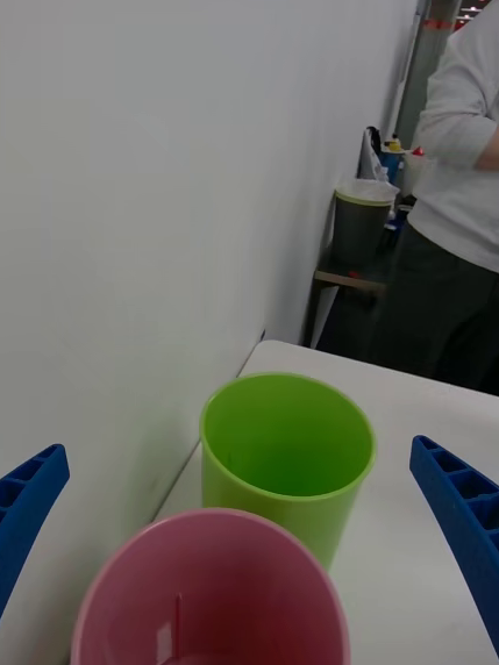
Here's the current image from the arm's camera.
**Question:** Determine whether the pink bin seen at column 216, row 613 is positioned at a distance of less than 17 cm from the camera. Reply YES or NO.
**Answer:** NO

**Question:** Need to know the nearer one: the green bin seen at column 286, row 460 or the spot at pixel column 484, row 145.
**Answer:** Pretty sure it's the green bin seen at column 286, row 460.

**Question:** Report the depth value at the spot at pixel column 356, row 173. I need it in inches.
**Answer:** It's 83.1 in away.

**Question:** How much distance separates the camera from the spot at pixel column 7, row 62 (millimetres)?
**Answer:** 223 mm or so.

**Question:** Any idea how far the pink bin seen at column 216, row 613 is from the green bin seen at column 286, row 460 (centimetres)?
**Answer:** Looks like 18.7 cm.

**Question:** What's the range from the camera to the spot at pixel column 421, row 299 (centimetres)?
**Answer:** The spot at pixel column 421, row 299 sits about 117.7 cm away.

